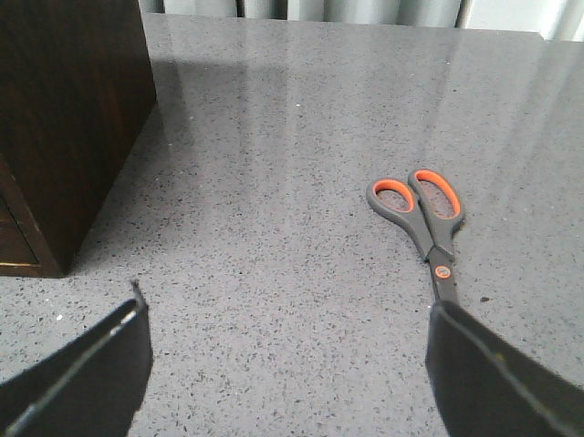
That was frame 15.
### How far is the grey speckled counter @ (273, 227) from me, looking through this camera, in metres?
0.364 m.

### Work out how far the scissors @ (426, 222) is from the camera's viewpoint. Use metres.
0.369 m.

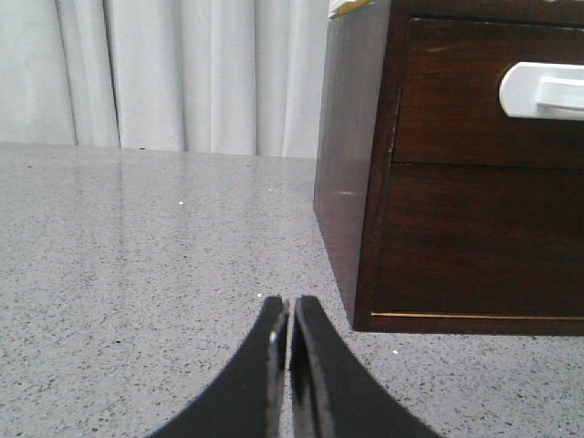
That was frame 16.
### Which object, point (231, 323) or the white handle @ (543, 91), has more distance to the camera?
Point (231, 323).

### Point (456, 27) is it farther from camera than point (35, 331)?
No.

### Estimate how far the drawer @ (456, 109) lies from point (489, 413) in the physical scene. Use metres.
0.165 m.

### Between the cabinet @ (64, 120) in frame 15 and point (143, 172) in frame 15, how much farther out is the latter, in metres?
0.103 m.

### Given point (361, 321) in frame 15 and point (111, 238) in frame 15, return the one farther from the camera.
Point (111, 238) in frame 15.

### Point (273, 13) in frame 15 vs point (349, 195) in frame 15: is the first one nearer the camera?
No.

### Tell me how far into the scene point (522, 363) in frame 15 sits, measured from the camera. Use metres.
0.084 m.

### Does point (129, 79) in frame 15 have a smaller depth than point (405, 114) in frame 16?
No.

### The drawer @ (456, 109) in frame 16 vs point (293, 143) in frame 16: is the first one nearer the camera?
Yes.

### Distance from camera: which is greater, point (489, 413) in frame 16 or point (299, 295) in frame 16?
Point (299, 295) in frame 16.

